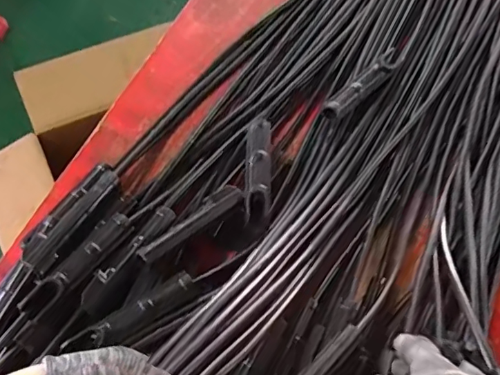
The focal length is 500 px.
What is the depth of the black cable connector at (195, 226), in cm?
58.1
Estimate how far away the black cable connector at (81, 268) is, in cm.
55.9
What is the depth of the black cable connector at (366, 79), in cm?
70.2
